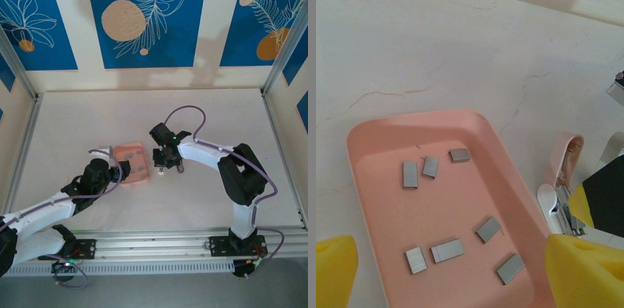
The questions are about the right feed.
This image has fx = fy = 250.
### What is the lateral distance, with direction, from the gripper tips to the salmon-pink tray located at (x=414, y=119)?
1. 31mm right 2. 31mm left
2

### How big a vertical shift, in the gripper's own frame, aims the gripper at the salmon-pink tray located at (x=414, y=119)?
3mm up

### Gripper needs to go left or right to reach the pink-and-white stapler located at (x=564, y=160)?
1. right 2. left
1

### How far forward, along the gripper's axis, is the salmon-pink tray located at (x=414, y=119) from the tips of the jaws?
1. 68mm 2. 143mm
2

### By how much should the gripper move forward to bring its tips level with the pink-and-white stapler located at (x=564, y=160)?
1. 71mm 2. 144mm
2

